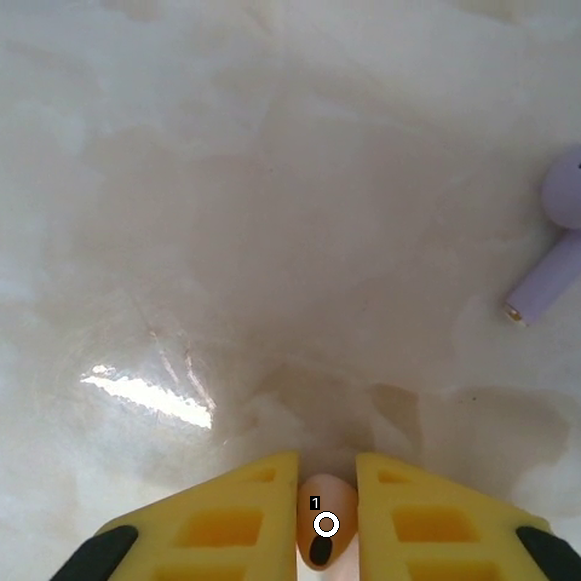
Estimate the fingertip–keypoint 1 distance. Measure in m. 0.011 meters from the fingertips.
